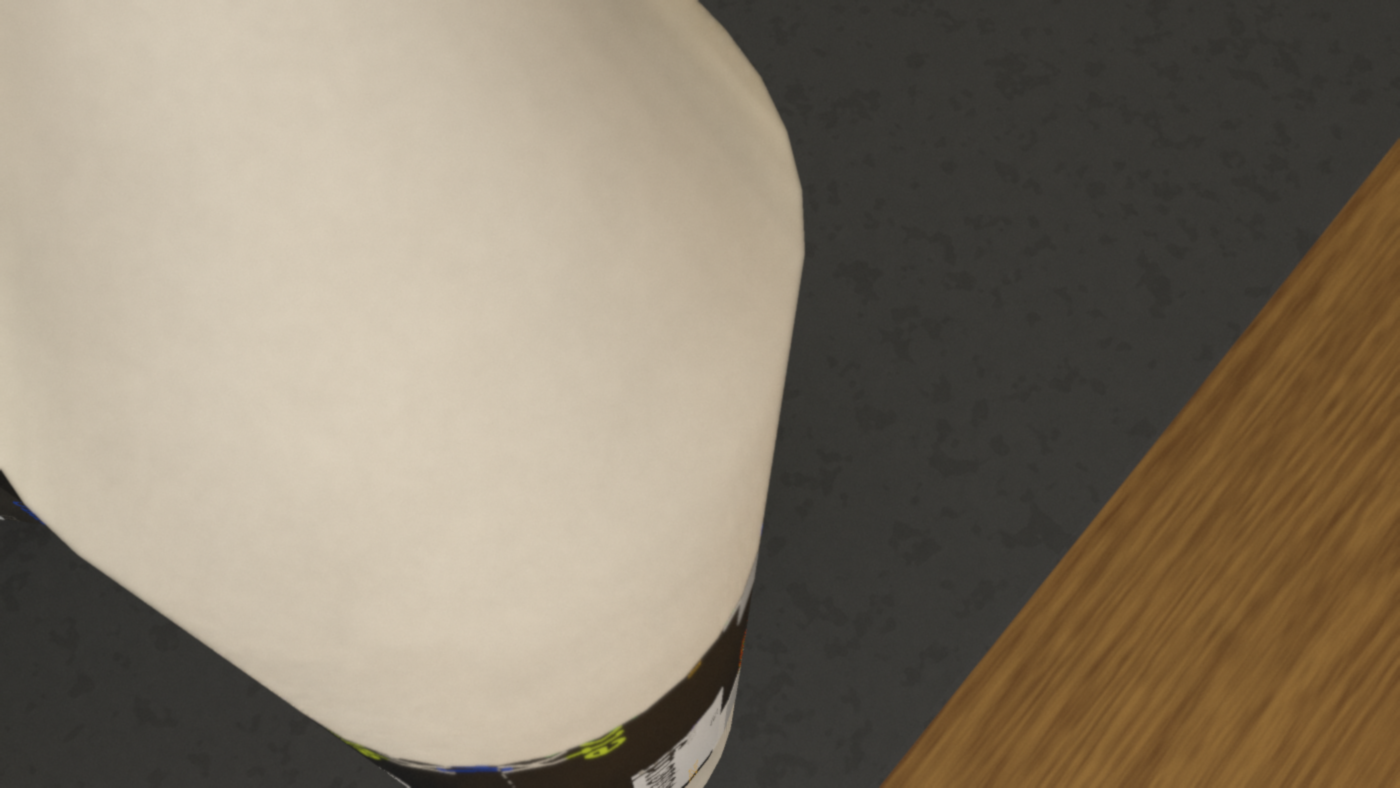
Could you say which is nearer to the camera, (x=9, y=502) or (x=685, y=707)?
(x=685, y=707)

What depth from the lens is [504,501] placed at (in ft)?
0.37

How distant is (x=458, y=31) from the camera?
0.300ft

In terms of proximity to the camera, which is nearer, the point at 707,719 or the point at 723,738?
the point at 707,719

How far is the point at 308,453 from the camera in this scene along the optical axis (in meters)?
0.11

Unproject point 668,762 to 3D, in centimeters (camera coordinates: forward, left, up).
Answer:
(25.1, 0.6, -7.0)

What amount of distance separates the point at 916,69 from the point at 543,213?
1.164 ft

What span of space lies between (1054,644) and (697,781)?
3.004 feet

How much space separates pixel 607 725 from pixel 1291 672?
112.5 cm

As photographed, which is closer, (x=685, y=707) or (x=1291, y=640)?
(x=685, y=707)

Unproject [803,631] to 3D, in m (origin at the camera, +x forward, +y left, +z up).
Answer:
(0.356, -0.028, -0.064)

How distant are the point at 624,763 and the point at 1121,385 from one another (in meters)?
0.22

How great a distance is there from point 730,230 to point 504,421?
2.9cm

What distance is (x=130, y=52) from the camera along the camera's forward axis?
8.5cm

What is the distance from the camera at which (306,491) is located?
10.8 centimetres

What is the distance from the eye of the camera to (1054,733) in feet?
3.72

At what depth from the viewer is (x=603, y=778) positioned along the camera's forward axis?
22.5 centimetres

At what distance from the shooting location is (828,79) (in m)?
0.43

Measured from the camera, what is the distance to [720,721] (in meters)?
0.28

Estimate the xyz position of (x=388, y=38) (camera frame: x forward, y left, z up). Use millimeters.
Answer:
(88, 21, 24)

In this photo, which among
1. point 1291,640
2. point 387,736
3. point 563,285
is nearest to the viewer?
point 563,285

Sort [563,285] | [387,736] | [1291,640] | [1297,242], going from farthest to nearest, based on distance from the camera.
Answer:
[1291,640]
[1297,242]
[387,736]
[563,285]
